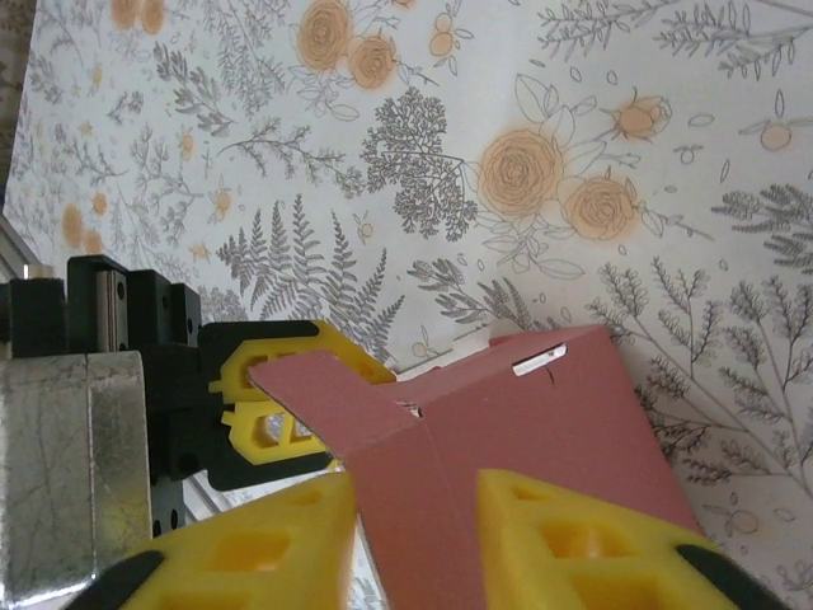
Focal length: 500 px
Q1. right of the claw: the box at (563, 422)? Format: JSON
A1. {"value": true}

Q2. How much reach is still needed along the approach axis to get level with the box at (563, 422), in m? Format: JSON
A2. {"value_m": 0.057}

